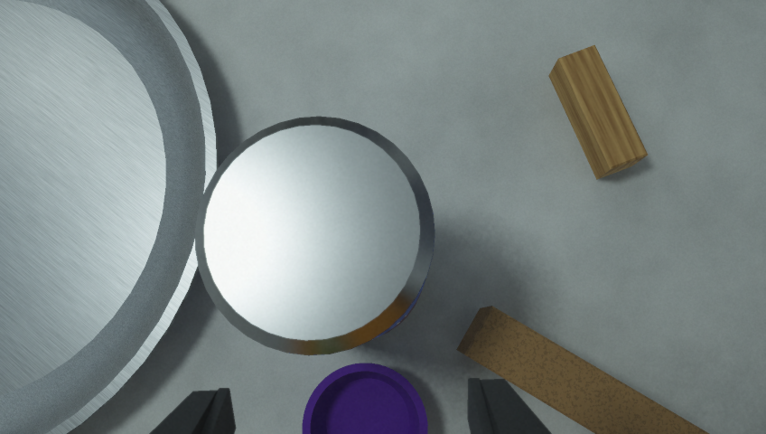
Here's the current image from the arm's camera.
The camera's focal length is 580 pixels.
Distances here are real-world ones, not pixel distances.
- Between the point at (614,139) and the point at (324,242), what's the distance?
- about 16.4 centimeters
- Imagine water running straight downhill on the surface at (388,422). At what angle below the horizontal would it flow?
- about 0°
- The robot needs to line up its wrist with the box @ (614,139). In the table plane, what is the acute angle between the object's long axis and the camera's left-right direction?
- about 69°
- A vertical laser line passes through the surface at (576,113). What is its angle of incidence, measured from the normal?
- about 90°
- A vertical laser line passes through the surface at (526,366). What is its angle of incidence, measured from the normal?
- about 0°
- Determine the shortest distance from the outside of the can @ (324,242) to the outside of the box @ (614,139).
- about 9.0 centimeters
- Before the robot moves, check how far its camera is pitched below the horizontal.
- about 79°
